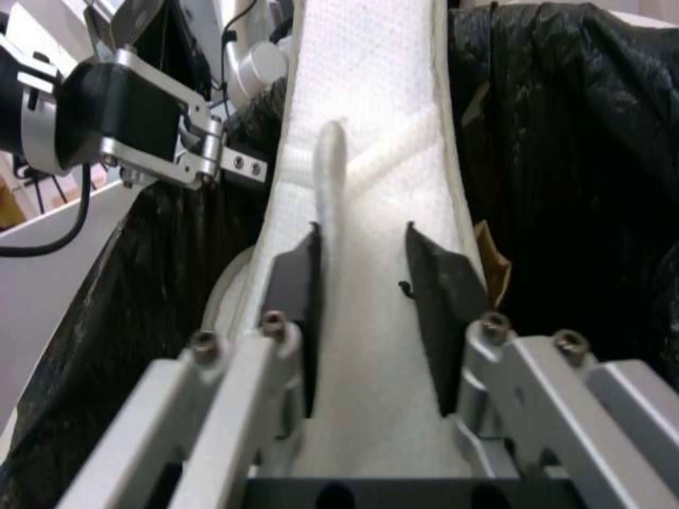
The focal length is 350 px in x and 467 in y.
### The surface at column 54, row 293 is further than the slipper at column 368, row 105 by how much? Give it in centimeters.
~28.9cm

### The surface at column 31, row 285 is further than the surface at column 329, row 36 by how much? Give it in centimeters.
~26.5cm

### The surface at column 16, row 364 is further than the surface at column 385, row 49 by how much? Give it in centimeters.
~28.8cm

### Need depth of the surface at column 438, row 168 from the camera. Give it in centimeters.
~16.6cm

### What's the distance from my viewpoint to the surface at column 373, row 72? Give it in centimeters.
~18.2cm

### How much distance lies between the surface at column 373, row 72 and the slipper at column 368, row 105, point to point? Give it in centimeters.
~1.6cm

